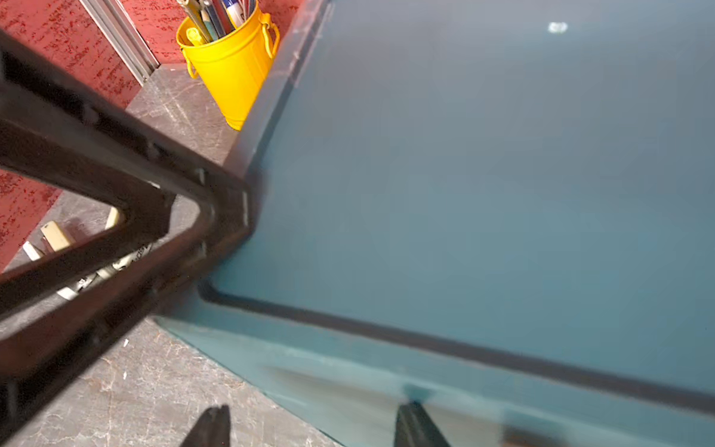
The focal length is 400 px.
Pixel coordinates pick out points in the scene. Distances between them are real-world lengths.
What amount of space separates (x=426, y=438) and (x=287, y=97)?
0.328 ft

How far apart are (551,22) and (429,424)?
0.110 m

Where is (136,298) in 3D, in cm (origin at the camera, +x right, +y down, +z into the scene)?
(-4.5, 1.4, 7.6)

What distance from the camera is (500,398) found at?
74 millimetres

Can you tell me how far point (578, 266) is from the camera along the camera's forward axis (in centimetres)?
8.8

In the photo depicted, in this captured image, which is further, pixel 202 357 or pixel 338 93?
pixel 202 357

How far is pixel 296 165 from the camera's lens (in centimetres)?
11.7

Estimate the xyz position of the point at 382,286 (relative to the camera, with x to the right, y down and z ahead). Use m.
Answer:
(0.005, 0.013, 0.093)

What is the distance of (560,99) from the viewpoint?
11.0 centimetres

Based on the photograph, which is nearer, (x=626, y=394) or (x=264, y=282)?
(x=626, y=394)

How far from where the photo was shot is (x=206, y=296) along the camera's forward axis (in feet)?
0.318

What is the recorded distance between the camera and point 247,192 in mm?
106

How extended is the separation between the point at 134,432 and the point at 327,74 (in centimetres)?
31.9

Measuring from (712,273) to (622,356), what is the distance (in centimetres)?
2.3

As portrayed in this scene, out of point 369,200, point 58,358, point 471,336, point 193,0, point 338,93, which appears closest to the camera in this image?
point 58,358

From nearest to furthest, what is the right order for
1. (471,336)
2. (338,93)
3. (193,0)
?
(471,336)
(338,93)
(193,0)

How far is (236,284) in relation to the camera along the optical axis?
0.325 feet

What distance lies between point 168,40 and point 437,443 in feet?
2.261

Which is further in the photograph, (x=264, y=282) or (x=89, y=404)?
(x=89, y=404)

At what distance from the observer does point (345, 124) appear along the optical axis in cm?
12.2

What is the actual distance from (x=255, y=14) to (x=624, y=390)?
1.388 feet

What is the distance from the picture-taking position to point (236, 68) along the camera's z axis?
40.8cm

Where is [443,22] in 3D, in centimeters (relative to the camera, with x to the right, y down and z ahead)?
(2.8, -6.3, 13.7)
